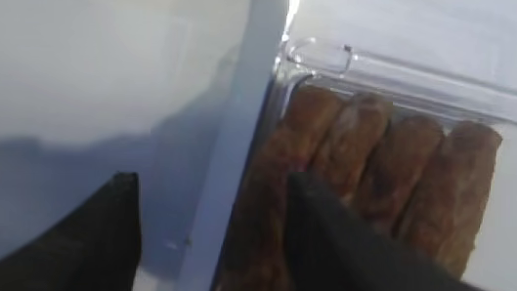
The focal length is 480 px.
Vertical offset of the brown patty located at column 256, row 213 w.r.t. gripper axis, end-effector frame.

It's 15 millimetres down.

left or right of the jaws: the brown patty located at column 256, row 213

Looks like right.

how far do I still have to push forward to be even with the brown patty located at column 256, row 213

Roughly 19 millimetres ahead of the tips.

